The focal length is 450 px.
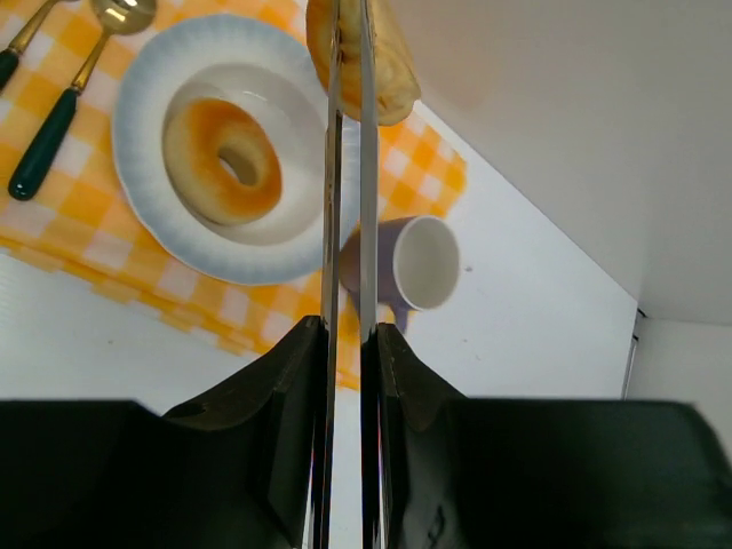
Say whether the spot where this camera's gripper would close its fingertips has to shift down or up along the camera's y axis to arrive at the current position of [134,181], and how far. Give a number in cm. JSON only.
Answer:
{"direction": "up", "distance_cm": 8.2}

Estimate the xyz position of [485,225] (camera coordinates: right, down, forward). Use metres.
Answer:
(0.157, -0.070, 0.591)

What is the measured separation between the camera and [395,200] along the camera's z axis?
47.2 centimetres

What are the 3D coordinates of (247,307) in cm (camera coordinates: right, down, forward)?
(-9.8, 2.3, 37.2)

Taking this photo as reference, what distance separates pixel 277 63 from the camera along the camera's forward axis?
36.1 centimetres

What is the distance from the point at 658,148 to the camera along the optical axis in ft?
1.53

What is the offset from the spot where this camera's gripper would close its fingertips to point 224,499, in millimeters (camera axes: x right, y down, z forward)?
(-13, 13, -89)

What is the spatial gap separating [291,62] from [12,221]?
231mm

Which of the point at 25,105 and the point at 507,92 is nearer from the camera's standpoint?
the point at 25,105

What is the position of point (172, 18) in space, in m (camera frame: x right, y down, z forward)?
(-0.144, -0.193, 0.331)

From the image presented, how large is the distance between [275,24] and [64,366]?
12.28 inches

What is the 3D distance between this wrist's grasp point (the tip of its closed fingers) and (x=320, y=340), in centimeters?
1.4

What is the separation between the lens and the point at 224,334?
364 mm

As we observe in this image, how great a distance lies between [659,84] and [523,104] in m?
0.12

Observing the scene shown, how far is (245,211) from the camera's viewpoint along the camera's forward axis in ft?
1.10

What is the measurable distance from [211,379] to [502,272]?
0.41 meters

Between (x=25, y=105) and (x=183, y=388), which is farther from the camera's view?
(x=183, y=388)

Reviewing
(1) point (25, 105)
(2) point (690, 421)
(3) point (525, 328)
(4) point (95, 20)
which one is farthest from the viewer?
(3) point (525, 328)

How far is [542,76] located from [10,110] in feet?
1.40

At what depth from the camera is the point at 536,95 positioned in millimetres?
451

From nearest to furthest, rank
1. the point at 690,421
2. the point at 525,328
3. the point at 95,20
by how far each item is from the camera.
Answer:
the point at 690,421 → the point at 95,20 → the point at 525,328

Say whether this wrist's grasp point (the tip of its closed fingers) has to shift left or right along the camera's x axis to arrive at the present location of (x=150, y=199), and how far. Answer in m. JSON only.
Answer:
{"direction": "left", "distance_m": 0.141}

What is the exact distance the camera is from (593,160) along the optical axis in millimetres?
520

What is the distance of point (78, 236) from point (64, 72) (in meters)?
0.11

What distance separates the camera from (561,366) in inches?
28.25

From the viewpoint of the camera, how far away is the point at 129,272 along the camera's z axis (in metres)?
0.31

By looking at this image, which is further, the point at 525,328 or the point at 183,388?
the point at 525,328
